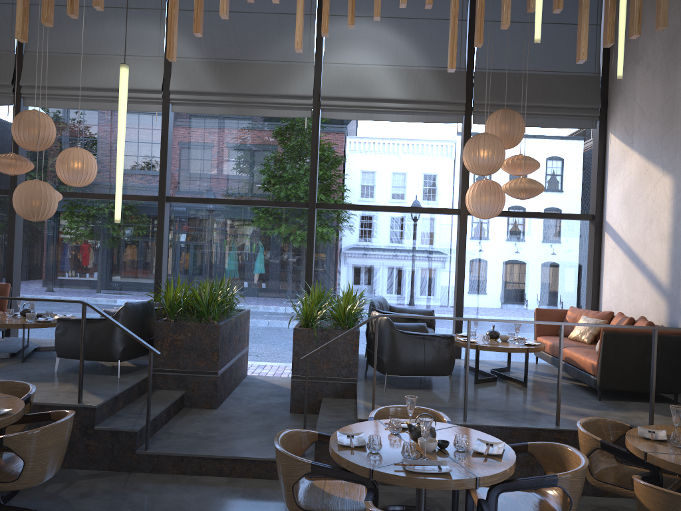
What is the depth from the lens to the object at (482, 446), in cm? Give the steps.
Edge pixels: (472, 446), (504, 449)
Actual span parallel to the image plane ≈ 18.5 cm
Span in the image = √((504 − 472)² + (449 − 446)²) = 32 px
Focal length ≈ 590 px
Depth = focal length × actual span ÷ span in the image = 590 × 18.5 ÷ 32 = 341.1 cm
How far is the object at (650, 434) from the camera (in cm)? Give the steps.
Edge pixels: (637, 432), (666, 436)
Actual span parallel to the image plane ≈ 19.6 cm
Span in the image = √((666 − 637)² + (436 − 432)²) = 29 px
Depth = focal length × actual span ÷ span in the image = 590 × 19.6 ÷ 29 = 398.8 cm
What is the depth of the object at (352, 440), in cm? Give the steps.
Edge pixels: (336, 438), (366, 440)
Actual span parallel to the image plane ≈ 17.7 cm
Span in the image = √((366 − 336)² + (440 − 438)²) = 30 px
Depth = focal length × actual span ÷ span in the image = 590 × 17.7 ÷ 30 = 348.1 cm
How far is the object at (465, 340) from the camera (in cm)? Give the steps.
Edge pixels: (455, 340), (477, 340)
Actual span parallel to the image plane ≈ 24.8 cm
Span in the image = 477 − 455 = 22 px
Depth = focal length × actual span ÷ span in the image = 590 × 24.8 ÷ 22 = 665.1 cm
